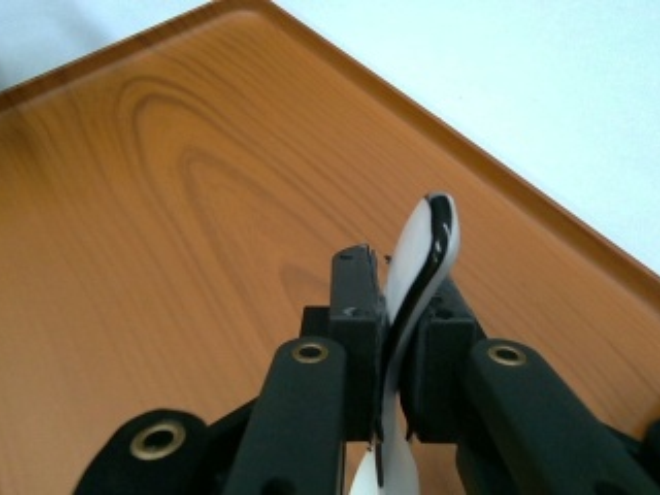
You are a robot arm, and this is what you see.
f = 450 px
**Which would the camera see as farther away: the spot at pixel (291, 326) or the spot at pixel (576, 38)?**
spot at pixel (576, 38)

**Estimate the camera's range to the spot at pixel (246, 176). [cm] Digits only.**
25.2

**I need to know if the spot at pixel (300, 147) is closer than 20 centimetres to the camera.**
No.

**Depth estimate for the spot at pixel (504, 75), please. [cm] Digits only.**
28.4

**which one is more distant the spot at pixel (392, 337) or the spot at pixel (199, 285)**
spot at pixel (199, 285)

